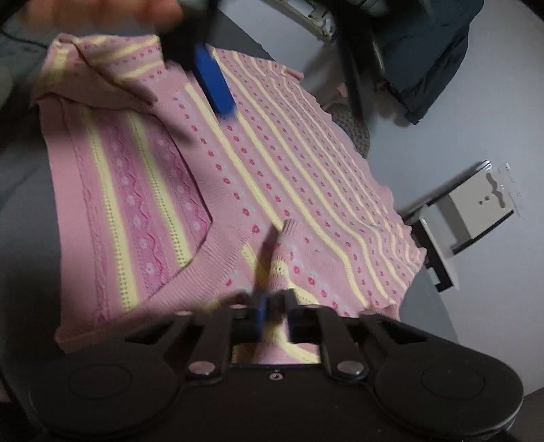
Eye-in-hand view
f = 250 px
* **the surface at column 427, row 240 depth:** 101.1 centimeters
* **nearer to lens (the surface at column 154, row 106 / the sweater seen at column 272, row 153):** The surface at column 154, row 106
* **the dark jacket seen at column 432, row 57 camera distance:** 84.2 centimeters
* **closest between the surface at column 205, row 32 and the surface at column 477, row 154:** The surface at column 205, row 32
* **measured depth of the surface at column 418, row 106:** 110.1 centimeters
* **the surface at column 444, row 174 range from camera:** 125.4 centimeters
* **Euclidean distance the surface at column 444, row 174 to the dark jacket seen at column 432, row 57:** 69.6 centimeters
